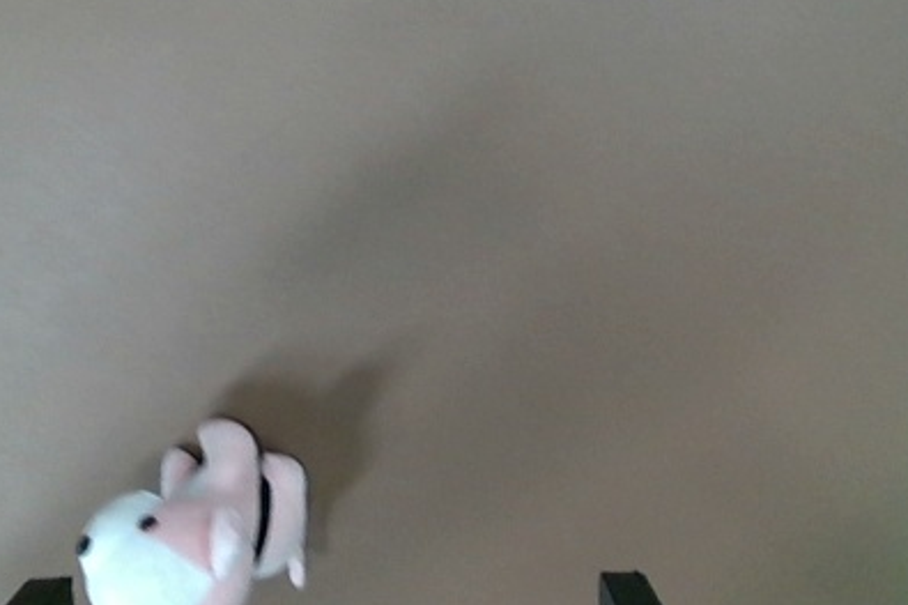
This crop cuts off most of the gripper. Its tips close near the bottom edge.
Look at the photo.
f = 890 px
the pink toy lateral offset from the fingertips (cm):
left 12.3
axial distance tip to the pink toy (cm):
36.8
